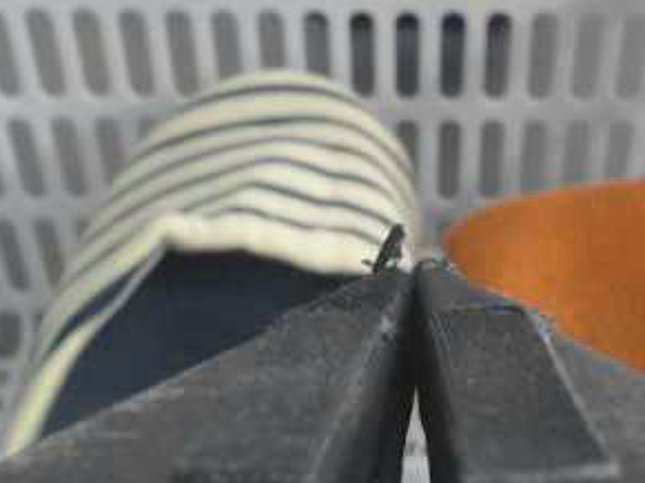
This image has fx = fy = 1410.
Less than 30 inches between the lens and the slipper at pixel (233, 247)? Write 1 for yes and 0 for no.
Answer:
1
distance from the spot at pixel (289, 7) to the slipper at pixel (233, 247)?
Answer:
4.5 inches
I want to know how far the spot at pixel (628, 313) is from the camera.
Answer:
16.1 inches
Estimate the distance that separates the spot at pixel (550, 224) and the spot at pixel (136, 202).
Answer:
5.2 inches
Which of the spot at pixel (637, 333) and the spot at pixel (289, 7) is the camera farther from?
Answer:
The spot at pixel (289, 7)
